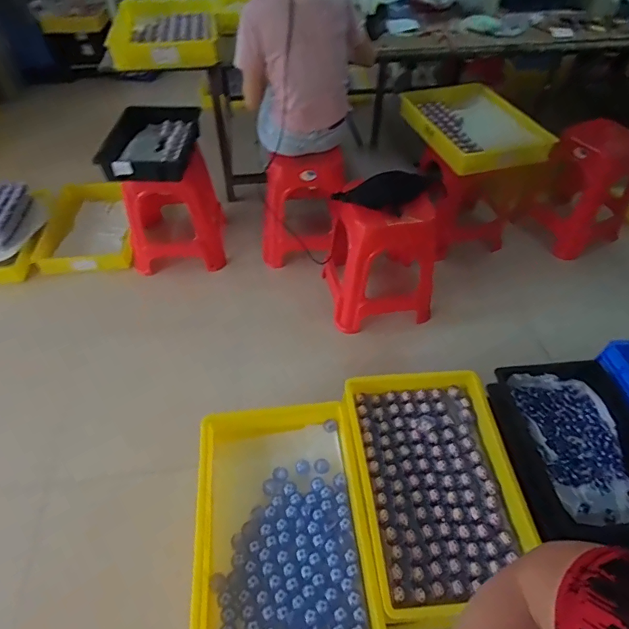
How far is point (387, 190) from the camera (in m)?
1.50
